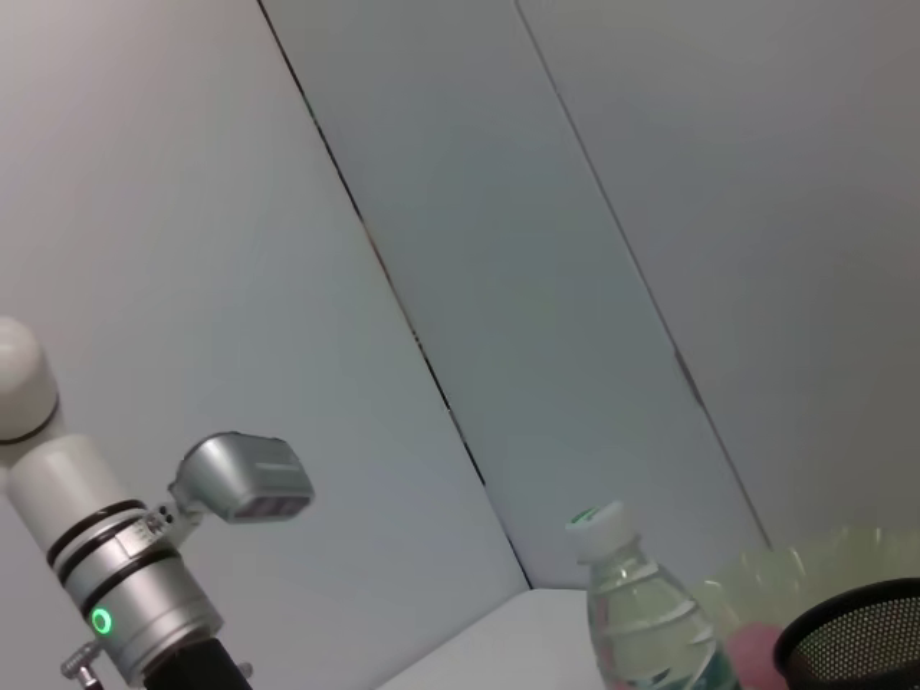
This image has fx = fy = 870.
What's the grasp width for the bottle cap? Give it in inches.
Maybe 1.1 inches.

